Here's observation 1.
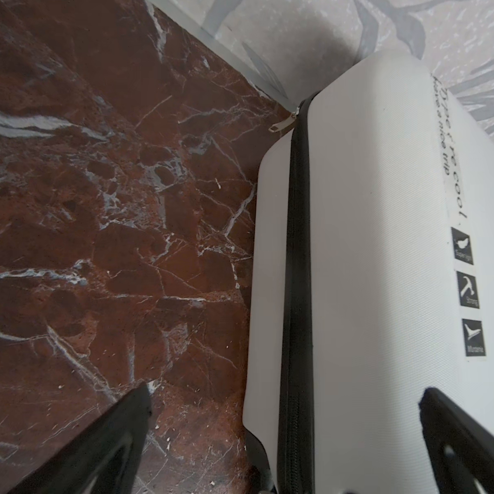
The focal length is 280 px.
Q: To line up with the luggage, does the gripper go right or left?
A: right
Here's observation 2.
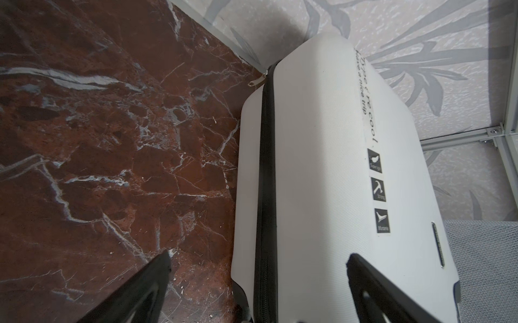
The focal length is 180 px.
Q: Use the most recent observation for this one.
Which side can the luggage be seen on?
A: right
